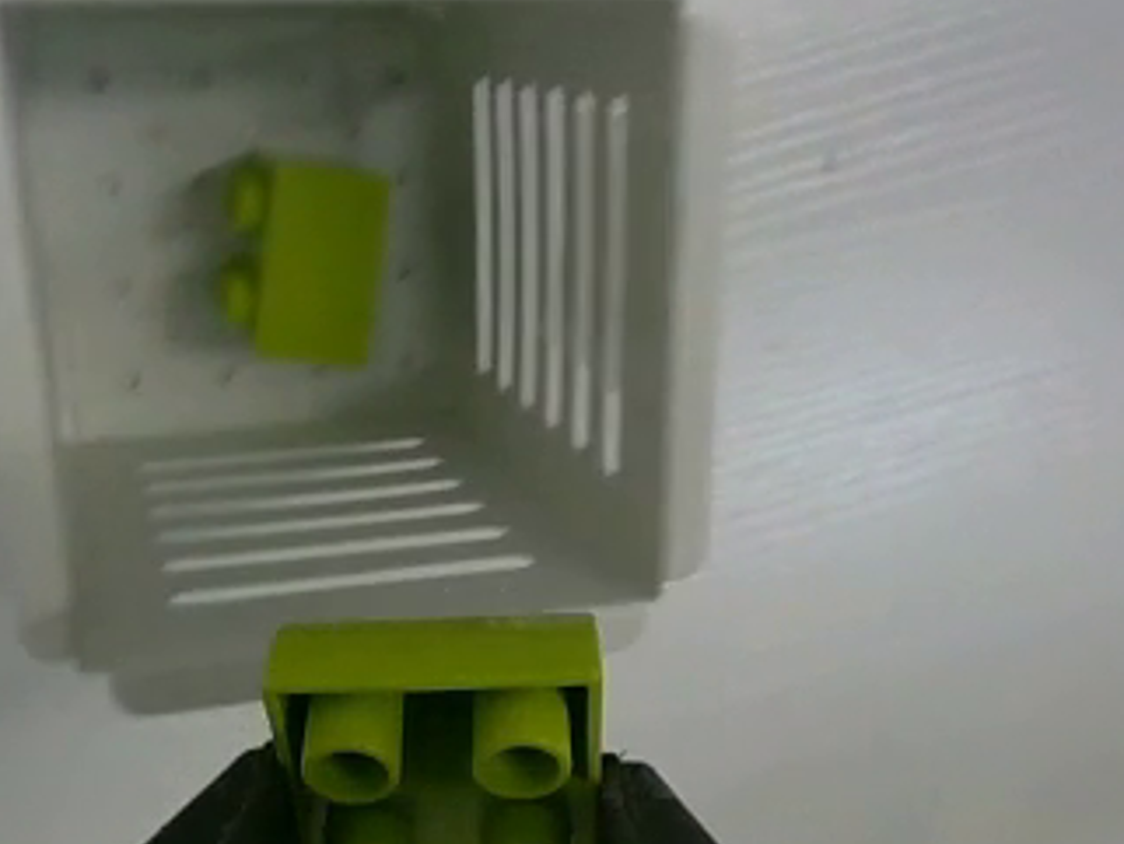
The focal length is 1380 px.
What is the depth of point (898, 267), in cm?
29.0
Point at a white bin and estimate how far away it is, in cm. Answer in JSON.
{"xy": [208, 495], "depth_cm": 22.1}
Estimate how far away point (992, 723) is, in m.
0.345
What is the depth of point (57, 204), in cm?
23.7
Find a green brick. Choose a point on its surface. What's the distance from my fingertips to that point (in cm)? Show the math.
Where the fingertips would meet: at (451, 789), depth ≈ 14.9 cm
Green brick: at (435, 740), depth ≈ 13.5 cm
Forward = object depth - fingertip depth = 13.5 - 14.9 = -1.4 cm
Right of the fingertips ≈ -0.1 cm
Down from the fingertips ≈ -0.6 cm
Distance = sqrt(forward^2 + right^2 + down^2) = sqrt((-1.4)^2 + (-0.1)^2 + (-0.6)^2) = 1.5 cm
